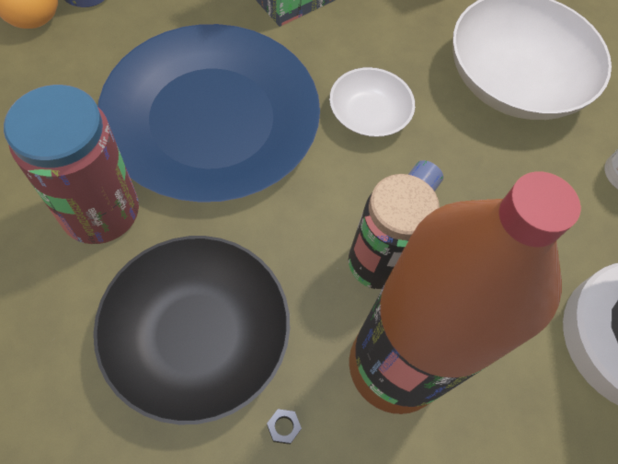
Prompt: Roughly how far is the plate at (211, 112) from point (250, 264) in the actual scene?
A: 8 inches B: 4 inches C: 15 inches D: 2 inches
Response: A

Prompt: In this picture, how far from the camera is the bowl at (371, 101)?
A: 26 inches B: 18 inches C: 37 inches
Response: A

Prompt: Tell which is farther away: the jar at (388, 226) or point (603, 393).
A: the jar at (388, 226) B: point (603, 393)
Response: B

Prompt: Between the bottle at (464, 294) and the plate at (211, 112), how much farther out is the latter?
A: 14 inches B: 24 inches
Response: A

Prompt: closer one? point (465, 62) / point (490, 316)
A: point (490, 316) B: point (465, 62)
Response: A

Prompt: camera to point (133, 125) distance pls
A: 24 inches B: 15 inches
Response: A

